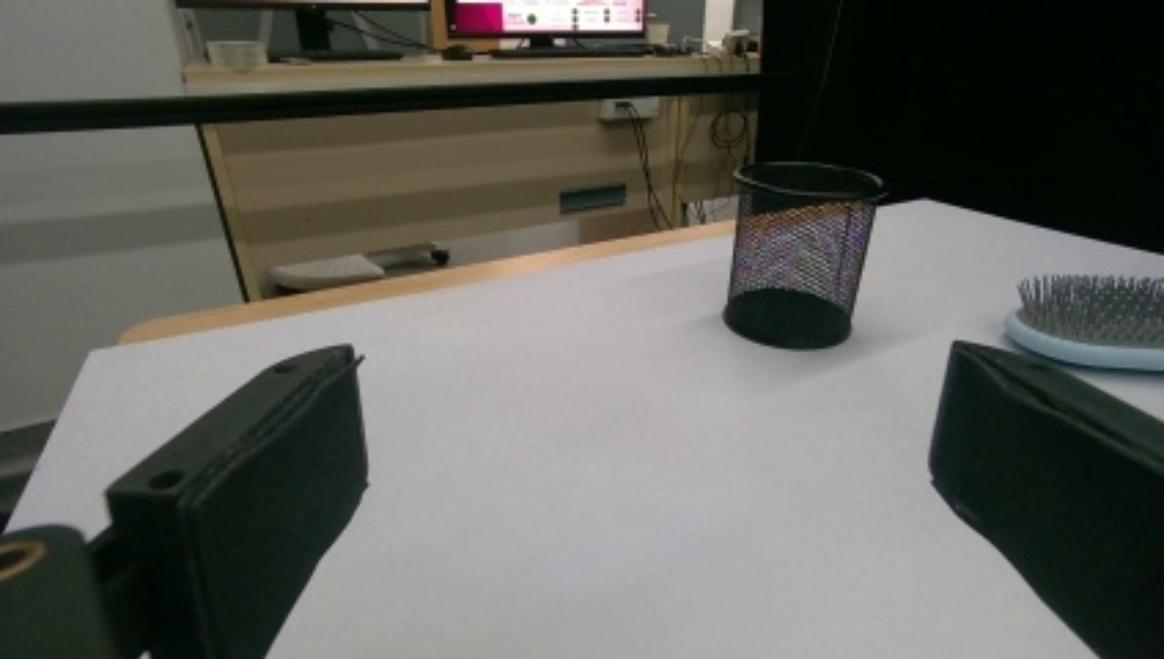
Measure the width of the cup at column 805, row 199 from the image. [cm]
It's about 7.4 centimeters across.

